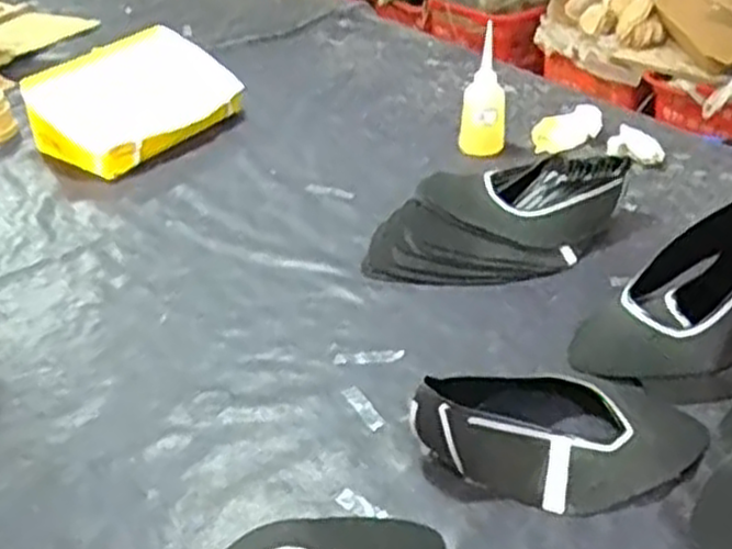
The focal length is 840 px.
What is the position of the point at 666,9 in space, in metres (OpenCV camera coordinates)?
(0.921, -0.812, 2.613)

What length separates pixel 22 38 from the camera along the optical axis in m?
1.688

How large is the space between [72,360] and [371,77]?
0.823 m

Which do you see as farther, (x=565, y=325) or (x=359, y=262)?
(x=359, y=262)

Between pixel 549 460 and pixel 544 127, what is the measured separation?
68.0 cm

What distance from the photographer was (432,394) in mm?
728

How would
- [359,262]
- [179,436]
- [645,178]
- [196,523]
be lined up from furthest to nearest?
1. [645,178]
2. [359,262]
3. [179,436]
4. [196,523]

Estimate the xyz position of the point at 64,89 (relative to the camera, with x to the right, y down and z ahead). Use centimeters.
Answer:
(-45.3, -27.8, 125.7)

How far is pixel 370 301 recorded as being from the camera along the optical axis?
96.4 centimetres

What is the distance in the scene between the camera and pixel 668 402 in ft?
2.642

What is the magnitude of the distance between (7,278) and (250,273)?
0.300 m

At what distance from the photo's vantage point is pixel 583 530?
27.28 inches

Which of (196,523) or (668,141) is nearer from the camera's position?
(196,523)

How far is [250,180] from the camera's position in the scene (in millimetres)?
1186

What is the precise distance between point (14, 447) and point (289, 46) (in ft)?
3.544

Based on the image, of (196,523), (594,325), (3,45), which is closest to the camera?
(196,523)

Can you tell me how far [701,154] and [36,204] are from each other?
932 millimetres

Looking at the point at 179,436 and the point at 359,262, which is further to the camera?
the point at 359,262

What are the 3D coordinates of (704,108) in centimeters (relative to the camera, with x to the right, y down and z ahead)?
(99.2, -48.8, 250.1)

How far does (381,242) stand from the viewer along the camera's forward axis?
102.2 cm

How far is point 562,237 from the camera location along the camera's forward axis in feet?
3.282

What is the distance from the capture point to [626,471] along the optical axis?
720 millimetres

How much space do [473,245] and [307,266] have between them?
7.97 inches
